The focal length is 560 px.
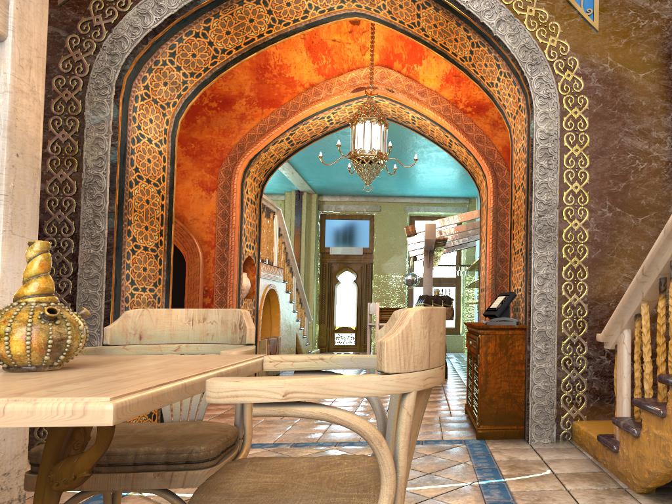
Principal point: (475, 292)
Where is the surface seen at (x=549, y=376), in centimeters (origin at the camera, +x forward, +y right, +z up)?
(495, 71, -75)

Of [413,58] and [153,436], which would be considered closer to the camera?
[153,436]

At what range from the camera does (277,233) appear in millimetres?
10468

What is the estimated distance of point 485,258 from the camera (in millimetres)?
8513

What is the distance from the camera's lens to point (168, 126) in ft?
18.7

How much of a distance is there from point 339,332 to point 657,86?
40.5 feet

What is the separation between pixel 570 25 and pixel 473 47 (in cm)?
97

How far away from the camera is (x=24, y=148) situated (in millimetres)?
2821

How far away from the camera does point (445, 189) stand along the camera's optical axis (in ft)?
49.3

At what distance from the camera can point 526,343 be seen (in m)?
5.07

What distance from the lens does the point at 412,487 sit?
367 cm

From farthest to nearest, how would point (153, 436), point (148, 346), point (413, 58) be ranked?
1. point (413, 58)
2. point (148, 346)
3. point (153, 436)

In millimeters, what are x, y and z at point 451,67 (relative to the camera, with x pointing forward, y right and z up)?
(8112, -341, 3262)

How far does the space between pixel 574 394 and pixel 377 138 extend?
4212 millimetres

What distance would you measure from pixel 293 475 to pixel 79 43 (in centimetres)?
500

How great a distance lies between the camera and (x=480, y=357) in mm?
5085

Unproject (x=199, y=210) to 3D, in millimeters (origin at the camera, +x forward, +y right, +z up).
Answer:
(7924, -3862, 1159)

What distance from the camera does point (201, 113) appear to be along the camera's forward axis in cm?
796

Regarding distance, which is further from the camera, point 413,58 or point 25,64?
point 413,58

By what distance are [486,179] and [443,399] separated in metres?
3.29

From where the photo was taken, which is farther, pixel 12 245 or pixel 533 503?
pixel 533 503

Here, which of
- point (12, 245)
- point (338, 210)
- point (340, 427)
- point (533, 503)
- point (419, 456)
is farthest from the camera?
point (338, 210)

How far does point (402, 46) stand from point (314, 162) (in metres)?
5.05
